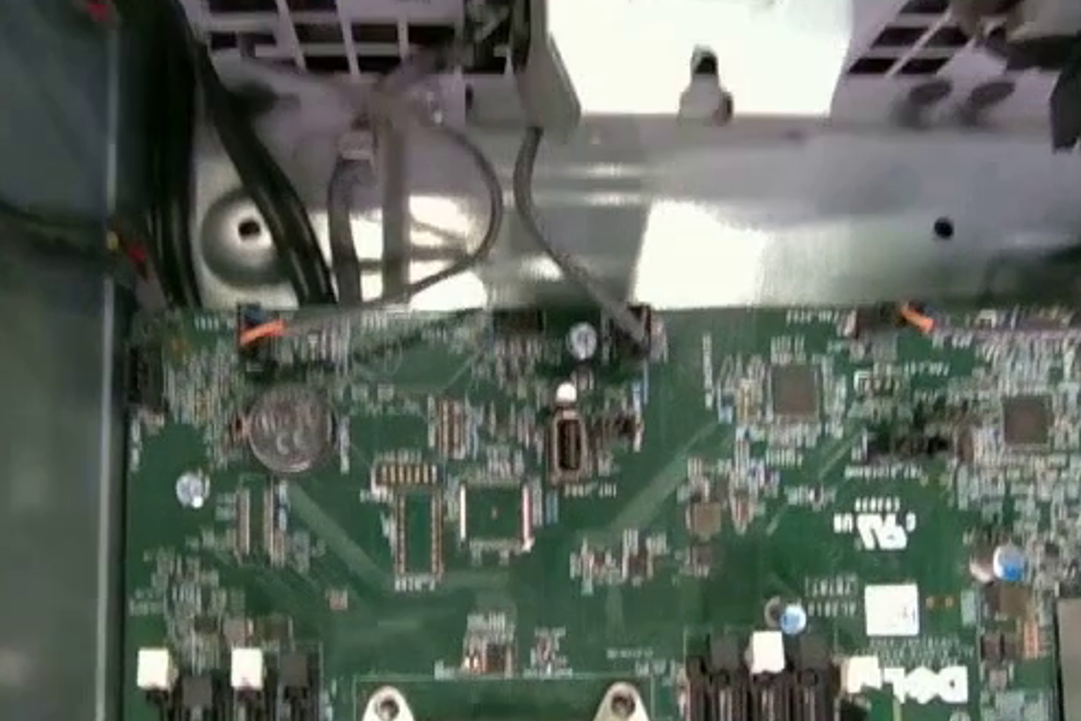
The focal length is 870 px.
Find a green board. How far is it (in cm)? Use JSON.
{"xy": [837, 464], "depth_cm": 21.1}
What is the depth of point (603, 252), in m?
0.228
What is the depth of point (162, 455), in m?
0.208
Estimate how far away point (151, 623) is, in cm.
20.5
